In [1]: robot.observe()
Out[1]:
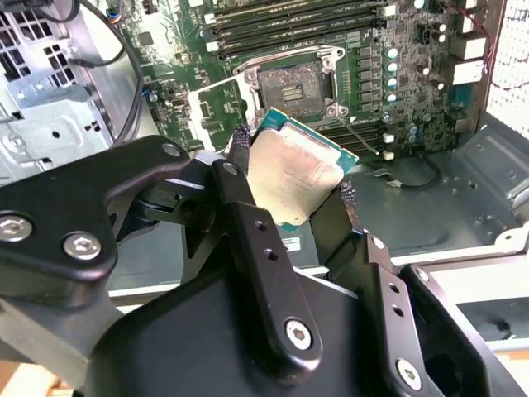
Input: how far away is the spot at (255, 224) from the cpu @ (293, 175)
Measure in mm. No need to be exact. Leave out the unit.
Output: 62
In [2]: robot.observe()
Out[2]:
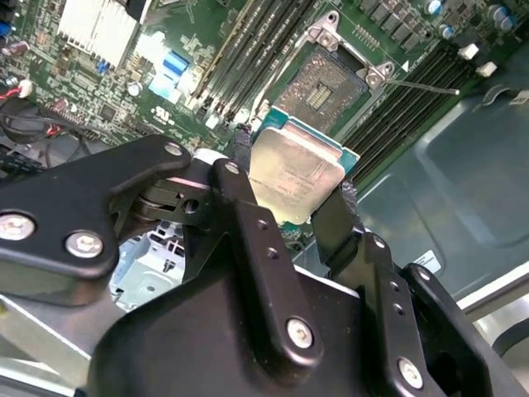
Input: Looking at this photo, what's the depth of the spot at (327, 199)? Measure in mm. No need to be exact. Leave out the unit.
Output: 153
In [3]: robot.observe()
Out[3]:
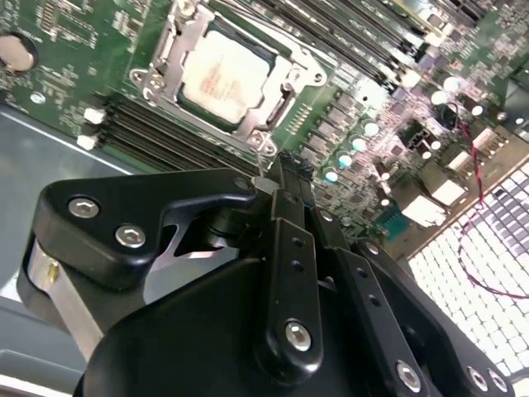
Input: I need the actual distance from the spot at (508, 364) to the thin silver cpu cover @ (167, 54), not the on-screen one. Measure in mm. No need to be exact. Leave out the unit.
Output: 228
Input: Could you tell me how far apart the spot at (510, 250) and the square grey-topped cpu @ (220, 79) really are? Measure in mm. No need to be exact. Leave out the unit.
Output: 180
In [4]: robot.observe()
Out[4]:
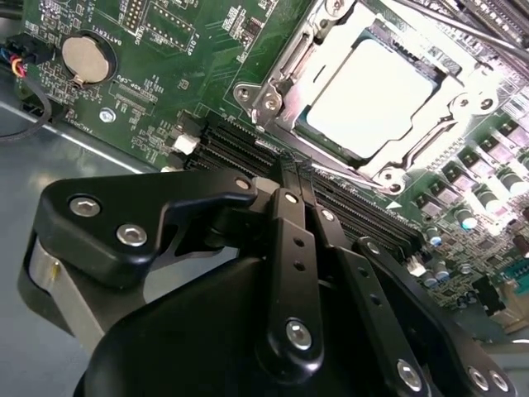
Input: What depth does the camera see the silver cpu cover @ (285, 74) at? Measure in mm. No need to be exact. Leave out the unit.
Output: 138
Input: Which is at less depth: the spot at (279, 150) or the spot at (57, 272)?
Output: spot at (57, 272)
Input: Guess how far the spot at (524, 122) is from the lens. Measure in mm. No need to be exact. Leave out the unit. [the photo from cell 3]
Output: 184
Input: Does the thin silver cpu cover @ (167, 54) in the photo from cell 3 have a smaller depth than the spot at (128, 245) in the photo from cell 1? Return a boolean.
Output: true
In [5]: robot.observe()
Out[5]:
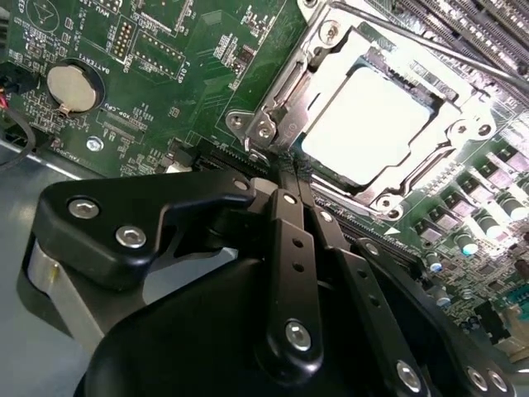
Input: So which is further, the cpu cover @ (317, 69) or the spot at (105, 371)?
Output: cpu cover @ (317, 69)
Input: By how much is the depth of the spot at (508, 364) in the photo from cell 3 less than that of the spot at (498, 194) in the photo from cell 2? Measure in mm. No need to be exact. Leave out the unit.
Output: 47
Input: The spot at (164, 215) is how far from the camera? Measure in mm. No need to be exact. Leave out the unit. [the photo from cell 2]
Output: 102
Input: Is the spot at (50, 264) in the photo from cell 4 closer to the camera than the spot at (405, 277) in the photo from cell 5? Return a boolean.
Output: true
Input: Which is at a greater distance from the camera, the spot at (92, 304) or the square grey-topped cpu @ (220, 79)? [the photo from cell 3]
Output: square grey-topped cpu @ (220, 79)
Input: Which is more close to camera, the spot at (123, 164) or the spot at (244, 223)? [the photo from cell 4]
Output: spot at (244, 223)
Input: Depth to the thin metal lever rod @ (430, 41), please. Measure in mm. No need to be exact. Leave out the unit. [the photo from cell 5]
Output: 123
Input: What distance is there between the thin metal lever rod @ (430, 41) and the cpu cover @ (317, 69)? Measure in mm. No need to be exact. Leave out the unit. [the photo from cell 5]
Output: 43
